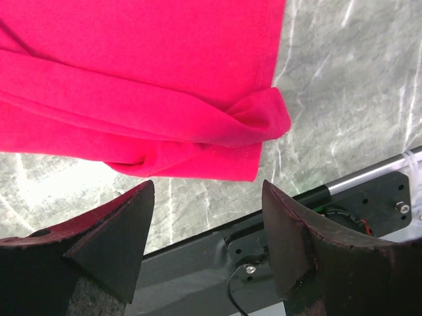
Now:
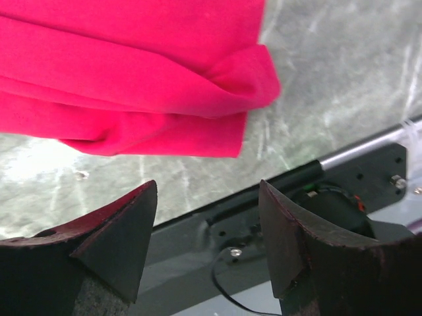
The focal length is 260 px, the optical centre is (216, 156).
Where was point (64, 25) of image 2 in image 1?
[118, 73]
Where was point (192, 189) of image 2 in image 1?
[213, 209]
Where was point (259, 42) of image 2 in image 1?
[272, 85]
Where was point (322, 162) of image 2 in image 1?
[329, 188]
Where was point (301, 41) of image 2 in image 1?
[308, 83]
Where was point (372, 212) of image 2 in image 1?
[379, 236]
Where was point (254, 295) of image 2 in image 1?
[269, 314]
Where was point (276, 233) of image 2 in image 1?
on the gripper
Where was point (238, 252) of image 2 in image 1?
[252, 269]
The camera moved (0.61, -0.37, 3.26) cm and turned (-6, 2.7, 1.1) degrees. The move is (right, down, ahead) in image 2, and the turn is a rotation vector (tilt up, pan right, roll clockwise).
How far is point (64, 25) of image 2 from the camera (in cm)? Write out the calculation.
In image 1: (118, 73)
Lens distortion: small
Corrected for the turn = (118, 73) rotated by (6, -2.7, -1.1) degrees = (97, 42)
Parallax in x = 97 - 64 = 33 px
Pixels from centre = 97 - 216 = -119 px
Depth = (focal length * move right - pixels from centre * move ahead) / parallax = (260 * 0.61 - (-119) * 3.26) / 33 = (158.6 - (-387.94)) / 33 = 546.54 / 33 = 16.6 cm
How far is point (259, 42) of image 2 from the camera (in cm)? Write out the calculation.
In image 1: (272, 85)
Lens distortion: small
Corrected for the turn = (272, 85) rotated by (6, -2.7, -1.1) degrees = (259, 55)
Parallax in y = 55 - 42 = 13 px
Pixels from centre = 55 - 156 = -101 px
Depth = (focal length * move down - pixels from centre * move ahead) / parallax = (260 * (-0.37) - (-101) * 3.26) / 13 = (-96.2 - (-329.26)) / 13 = 233.06 / 13 = 17.9 cm
